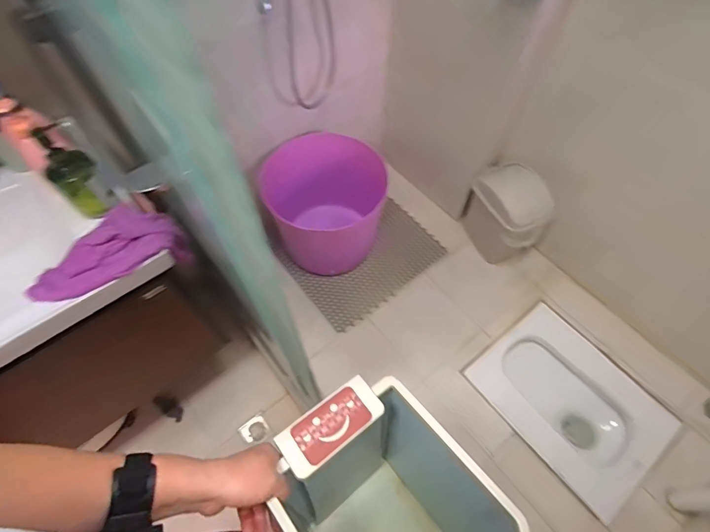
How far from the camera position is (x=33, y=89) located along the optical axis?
2.322 ft

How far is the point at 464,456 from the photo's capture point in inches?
18.91

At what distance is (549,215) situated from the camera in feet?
4.342

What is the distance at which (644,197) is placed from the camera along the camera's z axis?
53.49 inches

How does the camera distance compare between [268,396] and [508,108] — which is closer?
[508,108]

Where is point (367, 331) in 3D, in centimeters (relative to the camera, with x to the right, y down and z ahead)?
(4.6, 23.9, 139.0)

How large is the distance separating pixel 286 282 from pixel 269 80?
0.642 metres

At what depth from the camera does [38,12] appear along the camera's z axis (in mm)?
570

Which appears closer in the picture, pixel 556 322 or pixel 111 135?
pixel 111 135

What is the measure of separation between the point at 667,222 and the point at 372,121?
1092mm

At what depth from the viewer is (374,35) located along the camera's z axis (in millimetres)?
1187

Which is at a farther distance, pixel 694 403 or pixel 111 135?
pixel 694 403

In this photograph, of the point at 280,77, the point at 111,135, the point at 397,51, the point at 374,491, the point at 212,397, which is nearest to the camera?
the point at 374,491

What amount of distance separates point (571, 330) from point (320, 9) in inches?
53.53

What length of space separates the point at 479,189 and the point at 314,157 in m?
0.619

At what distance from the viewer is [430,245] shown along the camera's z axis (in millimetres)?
1574

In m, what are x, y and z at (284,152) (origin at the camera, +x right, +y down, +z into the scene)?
(-0.247, -0.399, 1.337)

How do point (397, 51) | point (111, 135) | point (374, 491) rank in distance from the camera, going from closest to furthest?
1. point (374, 491)
2. point (111, 135)
3. point (397, 51)

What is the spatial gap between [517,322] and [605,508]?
2.008 ft

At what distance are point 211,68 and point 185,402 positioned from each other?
1130 mm

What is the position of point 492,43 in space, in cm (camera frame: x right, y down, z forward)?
(42.9, -69.6, 119.0)

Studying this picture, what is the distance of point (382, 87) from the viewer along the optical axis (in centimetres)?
133.5

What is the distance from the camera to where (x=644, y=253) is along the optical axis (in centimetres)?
133.8
